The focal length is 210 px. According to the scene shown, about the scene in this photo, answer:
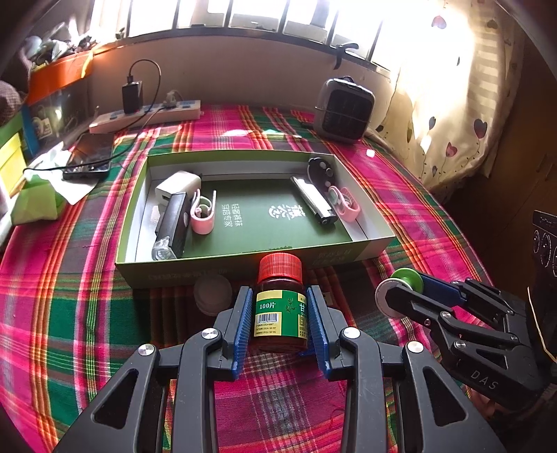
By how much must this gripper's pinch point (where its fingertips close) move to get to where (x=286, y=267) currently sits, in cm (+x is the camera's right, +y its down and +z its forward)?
(0.5, -1.7, -0.7)

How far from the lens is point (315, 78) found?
47.1 cm

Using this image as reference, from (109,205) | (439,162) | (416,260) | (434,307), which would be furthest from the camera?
(439,162)

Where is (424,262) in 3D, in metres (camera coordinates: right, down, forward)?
(0.187, 0.032, 0.226)

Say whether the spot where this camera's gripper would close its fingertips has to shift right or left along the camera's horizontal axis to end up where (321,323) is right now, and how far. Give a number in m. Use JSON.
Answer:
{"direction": "right", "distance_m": 0.019}

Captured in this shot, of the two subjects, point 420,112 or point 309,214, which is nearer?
point 309,214

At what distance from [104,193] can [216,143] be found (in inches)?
7.30

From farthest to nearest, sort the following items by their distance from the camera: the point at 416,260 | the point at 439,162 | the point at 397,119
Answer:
the point at 397,119, the point at 439,162, the point at 416,260

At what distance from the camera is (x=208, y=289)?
13.8 centimetres

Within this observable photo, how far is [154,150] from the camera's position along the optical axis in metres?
0.261

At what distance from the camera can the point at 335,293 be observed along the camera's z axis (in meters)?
0.176

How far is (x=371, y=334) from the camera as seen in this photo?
156mm

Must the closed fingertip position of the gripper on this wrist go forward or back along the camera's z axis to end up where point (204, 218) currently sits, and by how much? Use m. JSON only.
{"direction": "forward", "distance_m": 0.045}

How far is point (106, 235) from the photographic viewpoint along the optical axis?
0.163 meters

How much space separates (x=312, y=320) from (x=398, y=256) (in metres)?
0.177

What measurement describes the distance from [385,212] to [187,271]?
259mm

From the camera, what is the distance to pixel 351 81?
1.193 ft

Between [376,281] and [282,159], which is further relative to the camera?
[282,159]

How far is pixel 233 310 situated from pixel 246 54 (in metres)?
0.585

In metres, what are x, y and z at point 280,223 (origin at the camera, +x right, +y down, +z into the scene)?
(0.002, -0.014, 0.216)

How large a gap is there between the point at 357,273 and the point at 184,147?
28.7cm

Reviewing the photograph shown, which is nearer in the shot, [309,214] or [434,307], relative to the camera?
[434,307]

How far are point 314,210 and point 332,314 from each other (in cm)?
14.9

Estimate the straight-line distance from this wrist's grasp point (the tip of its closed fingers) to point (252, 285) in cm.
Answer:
4.0

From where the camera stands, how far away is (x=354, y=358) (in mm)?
66

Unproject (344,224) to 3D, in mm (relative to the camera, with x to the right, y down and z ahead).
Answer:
(76, -15, 235)

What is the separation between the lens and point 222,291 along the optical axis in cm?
14.0
